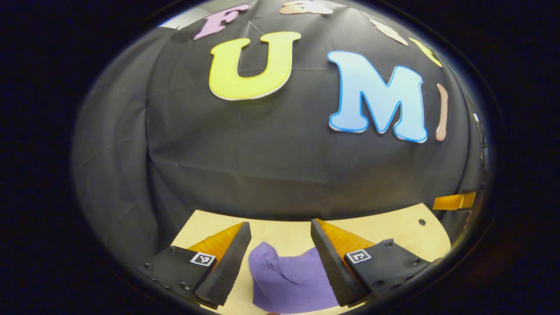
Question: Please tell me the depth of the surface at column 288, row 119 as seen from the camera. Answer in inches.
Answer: 16.9 in.

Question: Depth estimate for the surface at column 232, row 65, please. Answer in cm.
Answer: 39.6 cm.

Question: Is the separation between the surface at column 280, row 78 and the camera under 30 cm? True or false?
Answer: False.

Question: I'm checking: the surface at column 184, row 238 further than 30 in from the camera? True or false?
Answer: False.

